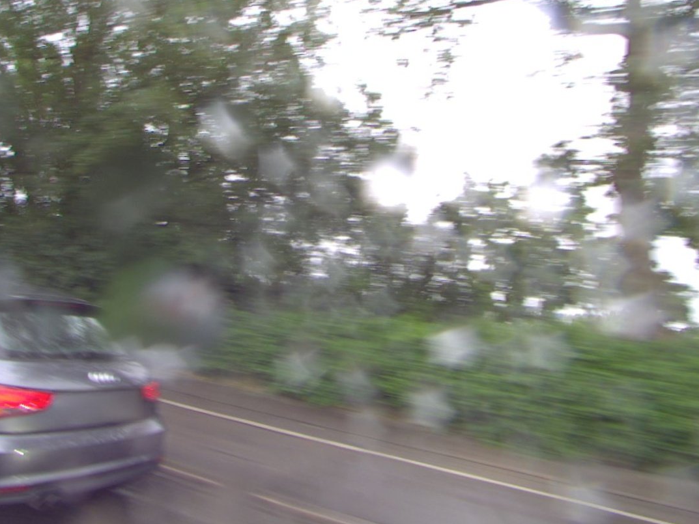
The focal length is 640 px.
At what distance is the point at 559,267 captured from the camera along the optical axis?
49.5 feet

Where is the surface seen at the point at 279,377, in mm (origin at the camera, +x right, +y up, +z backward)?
(-1034, -1631, -9338)

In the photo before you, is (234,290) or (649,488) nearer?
(649,488)

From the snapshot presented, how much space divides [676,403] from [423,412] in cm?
289

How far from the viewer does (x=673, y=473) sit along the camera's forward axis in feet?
24.2

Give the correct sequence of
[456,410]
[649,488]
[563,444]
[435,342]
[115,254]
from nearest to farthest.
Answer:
1. [649,488]
2. [563,444]
3. [456,410]
4. [435,342]
5. [115,254]

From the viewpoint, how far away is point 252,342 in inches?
391

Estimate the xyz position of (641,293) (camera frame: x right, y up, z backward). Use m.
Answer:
(3.59, -0.40, -8.49)

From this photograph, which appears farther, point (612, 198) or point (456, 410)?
point (612, 198)

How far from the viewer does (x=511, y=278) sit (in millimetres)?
13788

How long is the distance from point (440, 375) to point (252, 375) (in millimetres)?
3044

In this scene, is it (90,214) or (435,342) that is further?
(90,214)

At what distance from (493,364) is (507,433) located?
86 centimetres

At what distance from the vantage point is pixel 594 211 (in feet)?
64.4

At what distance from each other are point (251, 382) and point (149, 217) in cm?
444

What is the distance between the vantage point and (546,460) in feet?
25.0

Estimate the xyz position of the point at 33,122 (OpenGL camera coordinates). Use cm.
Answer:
(-647, 277, -1269)

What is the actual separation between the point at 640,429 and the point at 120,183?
28.8 feet

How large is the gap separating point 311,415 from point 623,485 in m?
3.72

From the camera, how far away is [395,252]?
480 inches

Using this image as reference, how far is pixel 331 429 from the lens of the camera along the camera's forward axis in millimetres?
7796

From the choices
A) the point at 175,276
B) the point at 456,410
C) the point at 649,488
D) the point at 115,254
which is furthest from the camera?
the point at 175,276

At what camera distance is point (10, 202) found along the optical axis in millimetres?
12575
